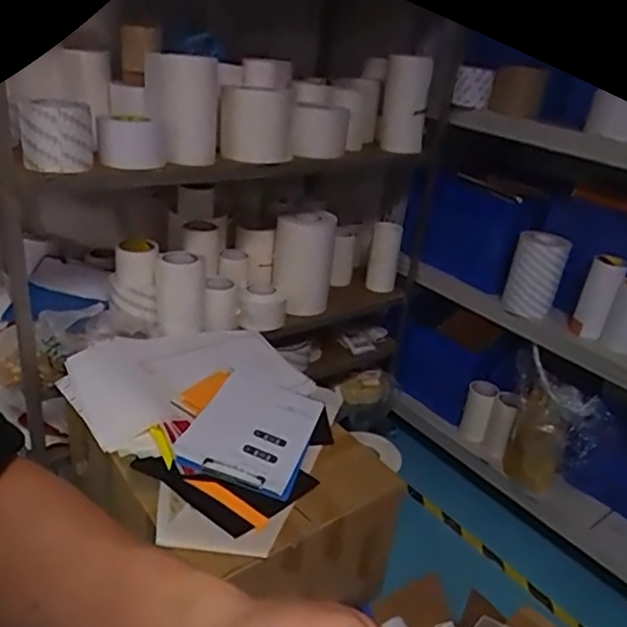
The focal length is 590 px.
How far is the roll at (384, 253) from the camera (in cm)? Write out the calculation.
Opposite edges: (389, 222), (378, 293)
True size ≈ 23.2 cm
Size in pixels = √((389 − 378)² + (293 − 222)²) = 72 px
Depth = focal length × true size / size in pixels = 590 × 23.2 / 72 = 190.1 cm
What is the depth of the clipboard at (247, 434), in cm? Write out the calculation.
Opposite edges: (175, 441), (292, 487)
True size ≈ 25.0 cm
Size in pixels = √((292 − 175)² + (487 − 441)²) = 126 px
Depth = focal length × true size / size in pixels = 590 × 25.0 / 126 = 117.1 cm
